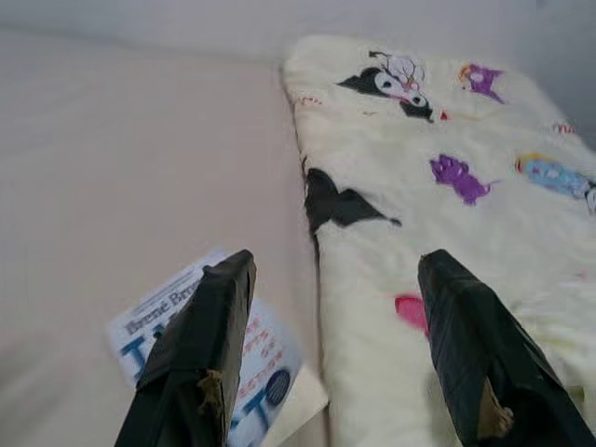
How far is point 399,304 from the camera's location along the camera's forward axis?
392 mm

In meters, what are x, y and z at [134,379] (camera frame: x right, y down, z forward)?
(-0.154, 0.150, 0.347)

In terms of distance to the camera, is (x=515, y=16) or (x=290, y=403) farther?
(x=515, y=16)

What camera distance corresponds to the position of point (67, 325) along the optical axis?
1.245ft

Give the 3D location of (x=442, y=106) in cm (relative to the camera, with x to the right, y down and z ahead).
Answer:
(29.5, -23.1, 76.5)

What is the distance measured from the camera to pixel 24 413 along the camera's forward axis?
32.4 centimetres

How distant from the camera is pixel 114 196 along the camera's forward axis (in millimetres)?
510

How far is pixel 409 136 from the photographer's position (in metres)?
0.65

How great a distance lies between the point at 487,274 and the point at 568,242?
18.4cm

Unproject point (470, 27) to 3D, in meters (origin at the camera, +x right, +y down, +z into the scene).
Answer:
(0.395, -0.442, 0.856)

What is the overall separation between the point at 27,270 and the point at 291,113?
0.51m

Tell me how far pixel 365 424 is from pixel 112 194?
425 mm

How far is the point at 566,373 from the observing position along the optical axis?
0.899 ft

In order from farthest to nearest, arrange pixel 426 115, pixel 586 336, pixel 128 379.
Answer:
pixel 426 115, pixel 128 379, pixel 586 336

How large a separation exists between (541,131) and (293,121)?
520 millimetres

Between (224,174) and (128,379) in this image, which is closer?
(128,379)

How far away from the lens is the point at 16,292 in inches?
15.57

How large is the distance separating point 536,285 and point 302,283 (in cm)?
30.0

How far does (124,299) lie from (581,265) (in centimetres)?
60.0

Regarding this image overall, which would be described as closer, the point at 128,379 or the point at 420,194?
the point at 128,379

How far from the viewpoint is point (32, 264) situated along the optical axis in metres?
0.42

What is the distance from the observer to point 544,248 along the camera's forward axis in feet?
1.74

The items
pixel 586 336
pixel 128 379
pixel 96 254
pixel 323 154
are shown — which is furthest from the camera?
pixel 323 154
